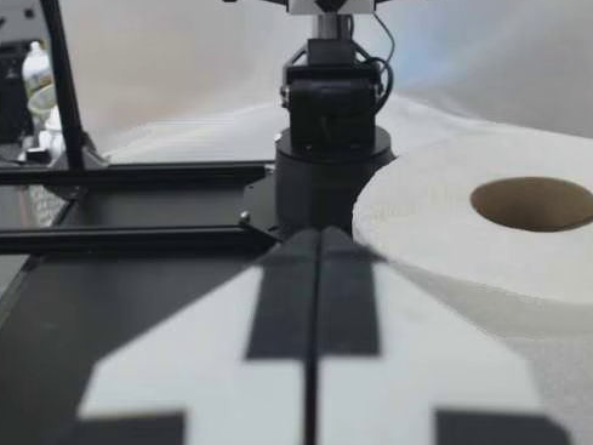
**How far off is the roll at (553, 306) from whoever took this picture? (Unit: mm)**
213 millimeters.

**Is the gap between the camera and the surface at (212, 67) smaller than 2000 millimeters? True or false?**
True.

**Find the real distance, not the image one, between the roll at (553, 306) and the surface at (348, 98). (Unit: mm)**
608 millimeters.

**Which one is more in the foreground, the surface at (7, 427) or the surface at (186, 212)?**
The surface at (7, 427).

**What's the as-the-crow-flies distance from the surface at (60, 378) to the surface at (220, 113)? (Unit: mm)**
649 millimeters.

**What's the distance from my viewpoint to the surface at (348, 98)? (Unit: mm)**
801 millimeters.

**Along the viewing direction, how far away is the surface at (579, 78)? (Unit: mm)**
1149 millimeters.

